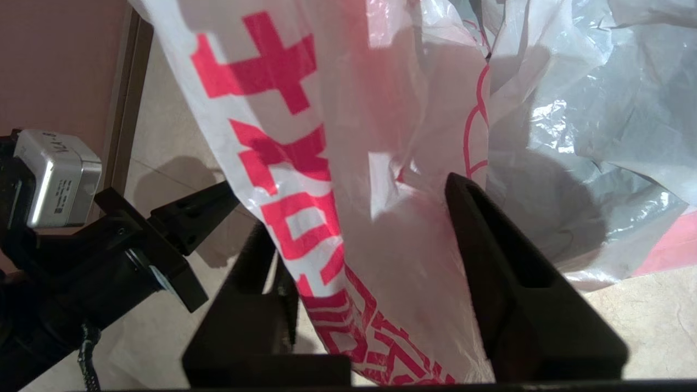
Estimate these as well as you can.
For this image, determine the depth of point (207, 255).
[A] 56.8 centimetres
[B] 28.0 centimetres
A
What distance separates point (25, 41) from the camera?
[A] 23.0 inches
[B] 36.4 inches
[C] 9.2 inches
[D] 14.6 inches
D
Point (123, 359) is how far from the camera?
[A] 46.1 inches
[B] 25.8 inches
B
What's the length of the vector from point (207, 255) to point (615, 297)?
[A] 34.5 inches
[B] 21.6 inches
B
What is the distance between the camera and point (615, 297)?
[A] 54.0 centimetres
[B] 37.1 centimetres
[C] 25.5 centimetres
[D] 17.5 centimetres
B
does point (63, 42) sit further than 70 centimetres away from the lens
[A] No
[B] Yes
A
